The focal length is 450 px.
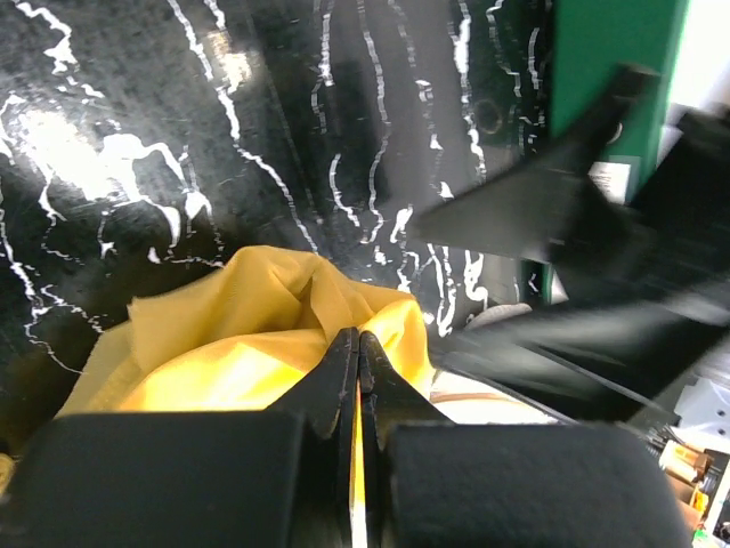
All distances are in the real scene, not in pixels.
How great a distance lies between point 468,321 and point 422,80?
7.72 inches

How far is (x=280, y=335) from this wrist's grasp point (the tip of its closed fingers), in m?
0.03

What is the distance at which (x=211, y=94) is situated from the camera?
0.516 ft

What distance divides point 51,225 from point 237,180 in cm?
6.5

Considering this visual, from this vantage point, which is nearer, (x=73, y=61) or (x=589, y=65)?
(x=73, y=61)

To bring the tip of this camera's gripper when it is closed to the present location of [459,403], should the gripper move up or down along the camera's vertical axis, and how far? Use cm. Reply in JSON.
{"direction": "down", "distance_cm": 7.0}

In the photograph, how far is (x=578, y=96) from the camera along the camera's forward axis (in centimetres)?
30.6

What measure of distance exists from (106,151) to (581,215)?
0.20m

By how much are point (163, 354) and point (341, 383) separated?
3.31 inches

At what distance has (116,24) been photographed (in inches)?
5.17

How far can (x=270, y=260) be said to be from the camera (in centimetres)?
16.6

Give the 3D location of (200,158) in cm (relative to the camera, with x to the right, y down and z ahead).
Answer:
(-6.1, -4.4, 16.2)

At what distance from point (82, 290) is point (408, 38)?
182 mm

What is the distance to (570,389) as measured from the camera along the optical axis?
0.531 ft

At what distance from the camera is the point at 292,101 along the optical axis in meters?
0.18

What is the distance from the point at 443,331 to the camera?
1.102 feet

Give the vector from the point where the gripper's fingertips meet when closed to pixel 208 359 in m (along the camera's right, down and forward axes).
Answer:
(-0.047, 0.006, -0.011)

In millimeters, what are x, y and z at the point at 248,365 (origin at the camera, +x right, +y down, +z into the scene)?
(-38, 28, 141)

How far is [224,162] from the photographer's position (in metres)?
0.17

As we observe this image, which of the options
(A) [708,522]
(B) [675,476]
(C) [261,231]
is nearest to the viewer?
(C) [261,231]

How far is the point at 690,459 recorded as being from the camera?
3481 millimetres

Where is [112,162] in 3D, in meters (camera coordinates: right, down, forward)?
(-0.082, -0.037, 0.142)

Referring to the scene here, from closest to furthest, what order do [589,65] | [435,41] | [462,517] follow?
[462,517] → [435,41] → [589,65]

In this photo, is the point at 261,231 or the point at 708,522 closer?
the point at 261,231

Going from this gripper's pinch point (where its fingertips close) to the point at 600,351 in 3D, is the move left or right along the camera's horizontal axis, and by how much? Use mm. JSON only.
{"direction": "right", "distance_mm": 81}

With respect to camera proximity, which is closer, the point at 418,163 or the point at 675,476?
the point at 418,163

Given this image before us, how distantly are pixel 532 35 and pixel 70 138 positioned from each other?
0.28m
